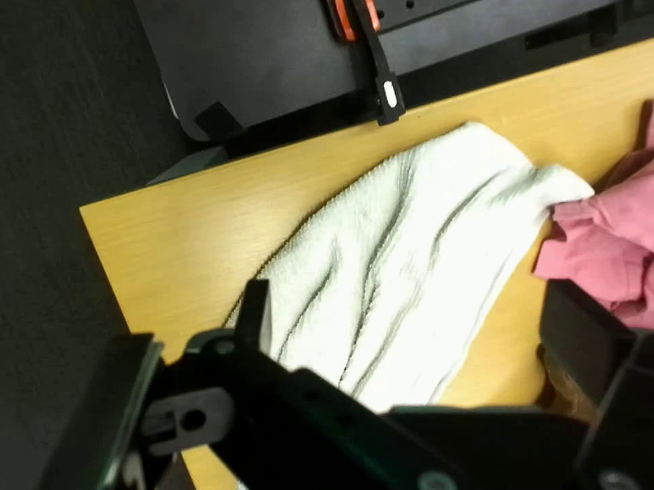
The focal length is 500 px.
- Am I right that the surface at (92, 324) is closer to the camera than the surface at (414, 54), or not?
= No
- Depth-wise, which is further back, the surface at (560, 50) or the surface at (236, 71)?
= surface at (560, 50)
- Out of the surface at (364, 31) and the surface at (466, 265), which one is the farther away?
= surface at (466, 265)
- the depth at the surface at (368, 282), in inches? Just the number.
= 17.4
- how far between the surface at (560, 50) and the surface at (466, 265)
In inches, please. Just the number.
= 9.3
